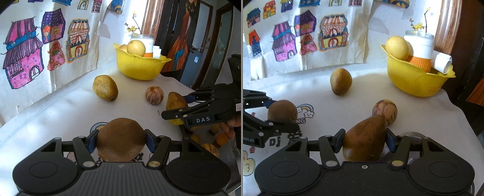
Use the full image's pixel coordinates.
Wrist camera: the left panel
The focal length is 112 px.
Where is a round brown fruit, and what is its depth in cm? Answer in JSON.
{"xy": [121, 139], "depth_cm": 11.0}
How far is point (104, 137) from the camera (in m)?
0.114
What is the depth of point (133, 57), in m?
0.305
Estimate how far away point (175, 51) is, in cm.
77.7
